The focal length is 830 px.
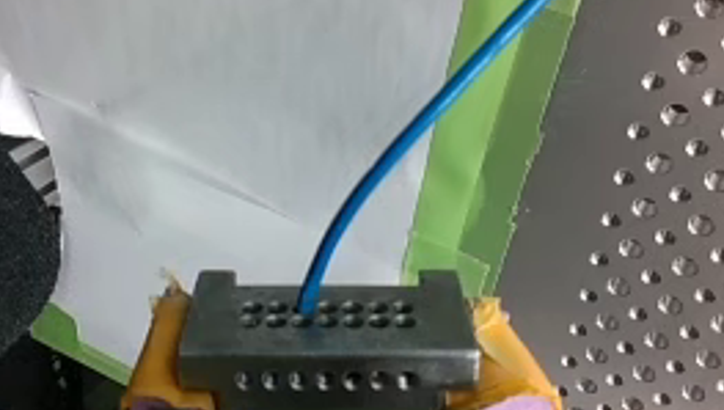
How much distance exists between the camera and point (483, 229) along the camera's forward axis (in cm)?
35.9

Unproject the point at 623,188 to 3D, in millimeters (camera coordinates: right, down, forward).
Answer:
(98, -6, 318)

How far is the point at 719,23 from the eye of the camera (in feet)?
0.889

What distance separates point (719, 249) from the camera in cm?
31.3

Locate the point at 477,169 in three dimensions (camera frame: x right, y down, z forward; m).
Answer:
(0.047, -0.015, 0.344)

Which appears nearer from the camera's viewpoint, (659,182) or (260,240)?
(659,182)

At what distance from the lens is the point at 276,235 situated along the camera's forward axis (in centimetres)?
43.4

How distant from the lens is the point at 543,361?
1.260 feet

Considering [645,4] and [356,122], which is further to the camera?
[356,122]

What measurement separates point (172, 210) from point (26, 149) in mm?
131

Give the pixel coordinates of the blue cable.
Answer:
[441, 105]

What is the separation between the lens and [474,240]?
14.33 inches

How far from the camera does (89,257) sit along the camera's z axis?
555mm

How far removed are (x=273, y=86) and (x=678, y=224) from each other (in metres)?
0.184

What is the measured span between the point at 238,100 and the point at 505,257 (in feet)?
0.491

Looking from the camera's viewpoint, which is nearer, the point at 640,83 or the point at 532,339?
the point at 640,83

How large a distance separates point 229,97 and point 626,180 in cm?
19.2

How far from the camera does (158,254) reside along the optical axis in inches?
20.05
